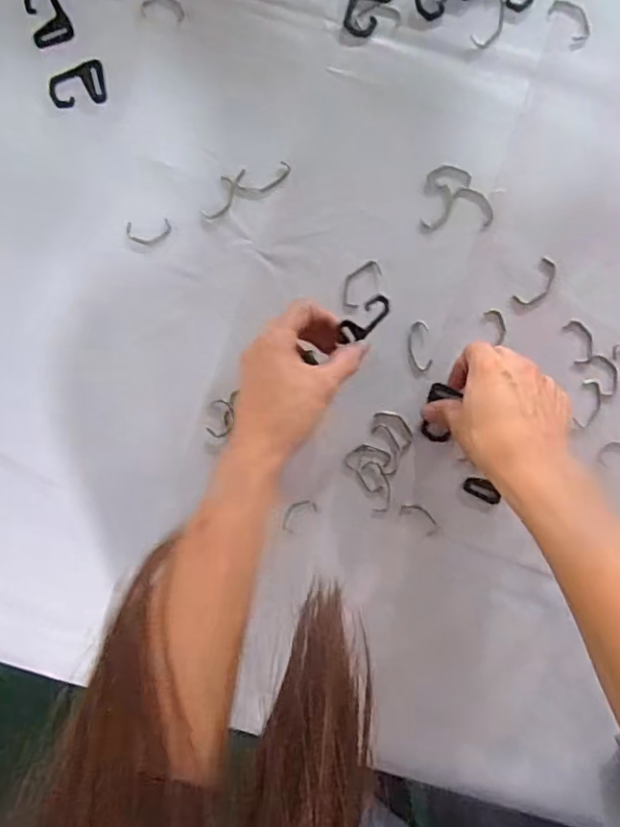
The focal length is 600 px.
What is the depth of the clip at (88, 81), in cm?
44.2
